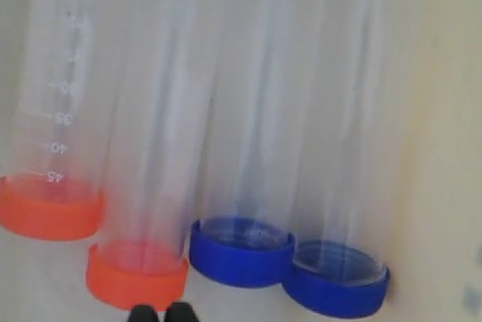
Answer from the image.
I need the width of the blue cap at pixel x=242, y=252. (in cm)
3.3 cm.
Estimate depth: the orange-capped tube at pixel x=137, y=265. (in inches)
6.6 in.
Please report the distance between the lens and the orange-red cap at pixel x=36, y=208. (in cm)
15.9 cm.
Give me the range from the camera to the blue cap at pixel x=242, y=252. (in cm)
16.2 cm.
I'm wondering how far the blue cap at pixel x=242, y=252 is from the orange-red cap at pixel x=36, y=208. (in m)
0.064 m.
